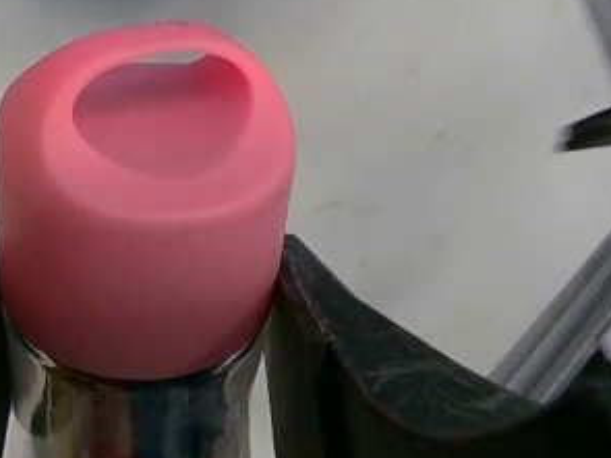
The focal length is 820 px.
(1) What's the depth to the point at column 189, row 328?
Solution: roughly 11 centimetres
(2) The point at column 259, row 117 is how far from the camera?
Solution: roughly 11 centimetres
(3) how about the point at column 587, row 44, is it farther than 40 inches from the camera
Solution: no
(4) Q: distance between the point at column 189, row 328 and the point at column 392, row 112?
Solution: roughly 33 centimetres
